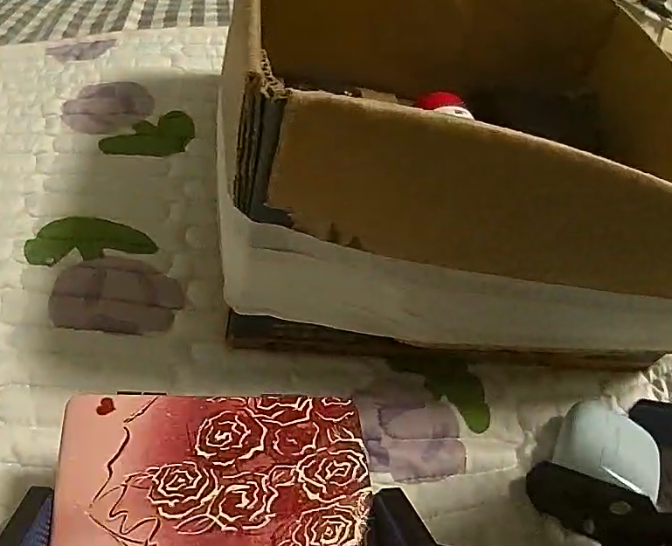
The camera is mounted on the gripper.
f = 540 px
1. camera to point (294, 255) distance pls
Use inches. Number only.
5.8
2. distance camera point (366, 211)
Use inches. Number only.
5.2
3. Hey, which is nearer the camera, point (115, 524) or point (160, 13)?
point (115, 524)
